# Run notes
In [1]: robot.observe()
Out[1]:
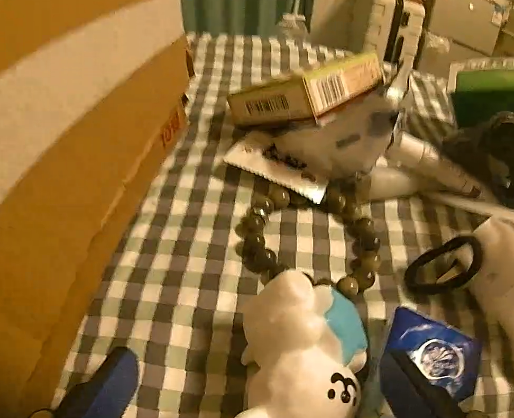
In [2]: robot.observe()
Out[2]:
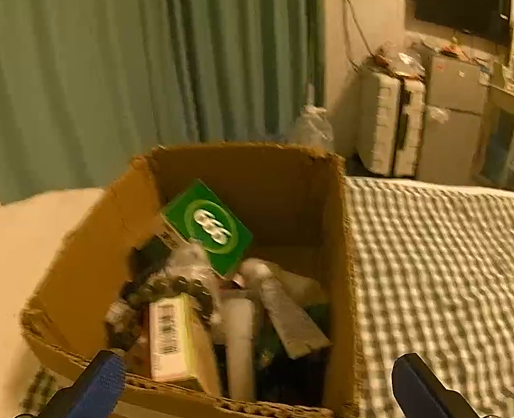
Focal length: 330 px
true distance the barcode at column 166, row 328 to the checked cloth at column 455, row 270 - 0.383 meters.
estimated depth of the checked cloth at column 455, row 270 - 0.382 meters.
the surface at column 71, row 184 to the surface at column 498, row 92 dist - 2.327 meters.
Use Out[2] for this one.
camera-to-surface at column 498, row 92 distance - 1.578 meters.
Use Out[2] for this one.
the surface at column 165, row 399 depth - 0.134 meters.
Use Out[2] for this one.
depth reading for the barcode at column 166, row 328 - 0.179 meters.
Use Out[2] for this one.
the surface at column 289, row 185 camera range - 0.373 meters.
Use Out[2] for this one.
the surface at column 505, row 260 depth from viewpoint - 0.389 meters.
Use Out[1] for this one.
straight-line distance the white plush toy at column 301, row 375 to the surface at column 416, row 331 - 0.066 meters.
